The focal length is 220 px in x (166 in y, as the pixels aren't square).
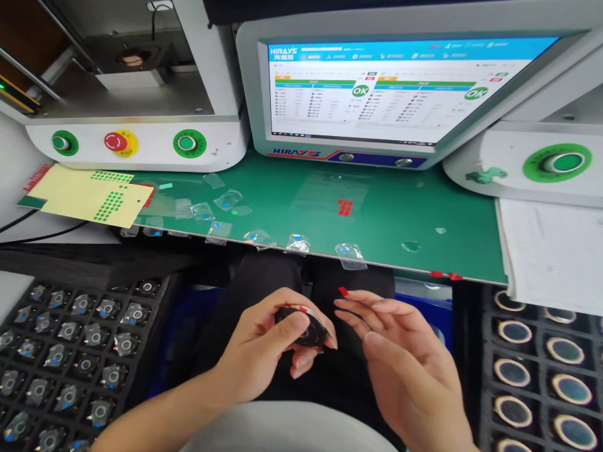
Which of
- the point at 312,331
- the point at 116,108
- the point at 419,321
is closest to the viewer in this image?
the point at 312,331

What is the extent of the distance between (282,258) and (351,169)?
23.9 centimetres

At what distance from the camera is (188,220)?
326mm

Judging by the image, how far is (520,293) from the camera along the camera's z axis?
34.5cm

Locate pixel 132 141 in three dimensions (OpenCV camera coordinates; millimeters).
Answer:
(-287, -193, 306)

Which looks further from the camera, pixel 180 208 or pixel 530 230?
pixel 530 230

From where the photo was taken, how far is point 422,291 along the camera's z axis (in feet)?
3.310

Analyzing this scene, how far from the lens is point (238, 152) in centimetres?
35.7

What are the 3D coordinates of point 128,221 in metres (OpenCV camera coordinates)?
(-0.301, -0.009, 0.316)

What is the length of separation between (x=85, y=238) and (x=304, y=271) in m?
0.667

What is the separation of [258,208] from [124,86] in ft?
1.232

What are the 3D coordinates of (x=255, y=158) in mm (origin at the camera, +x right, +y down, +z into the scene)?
(-87, -172, 398)

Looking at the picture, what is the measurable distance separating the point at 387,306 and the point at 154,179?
0.431 metres

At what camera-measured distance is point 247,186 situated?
363 millimetres

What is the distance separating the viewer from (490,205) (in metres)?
0.393

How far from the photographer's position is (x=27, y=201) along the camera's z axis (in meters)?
0.310

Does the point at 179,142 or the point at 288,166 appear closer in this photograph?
the point at 179,142

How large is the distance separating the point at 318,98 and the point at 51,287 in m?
0.731

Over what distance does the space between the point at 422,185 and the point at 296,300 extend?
0.324m

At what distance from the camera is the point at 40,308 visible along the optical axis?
14.43 inches

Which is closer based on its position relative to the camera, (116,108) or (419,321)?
(419,321)

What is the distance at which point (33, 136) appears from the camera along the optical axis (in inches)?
11.21

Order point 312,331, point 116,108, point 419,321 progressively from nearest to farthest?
point 312,331 < point 419,321 < point 116,108
